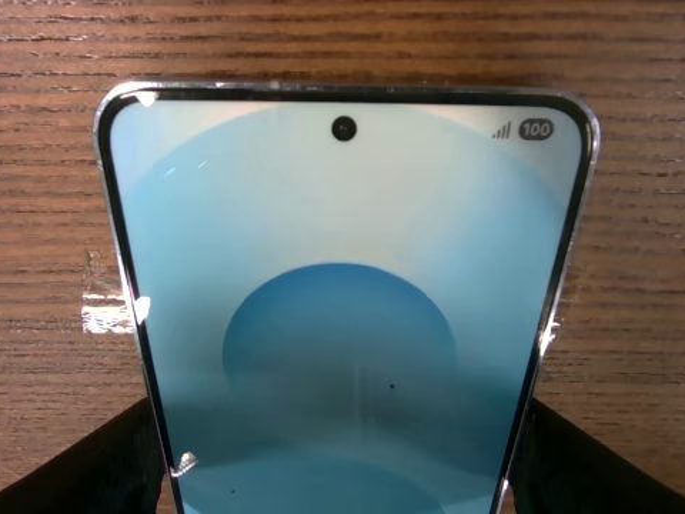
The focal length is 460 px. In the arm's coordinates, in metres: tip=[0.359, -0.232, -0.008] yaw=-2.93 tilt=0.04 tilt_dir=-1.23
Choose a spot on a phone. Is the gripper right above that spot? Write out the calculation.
Phone: pixel (343, 219)
Spot straight below the gripper: (331, 422)
Error right in the image ≈ 0.002 m
Error up in the image ≈ 0.047 m
Image right, in the arm's axes = (cos(yaw), sin(yaw)) = (cos(-2.93), sin(-2.93)) = (-0.978, -0.210)
Image up, in the arm's axes = (-sin(yaw), cos(yaw)) = (0.210, -0.978)
Move = error right × image right + error up × image up = 0.002 × (-0.978, -0.210) + 0.047 × (0.210, -0.978) = (0.008, -0.046) m
Goal = tip + move = (0.359, -0.232) + (0.008, -0.046) = (0.367, -0.278) m
Distance to move = √(0.008² + (-0.046)²) = 0.047 m
Lined up (within 0.02 m)? 0.047 ≥ 0.02, so no
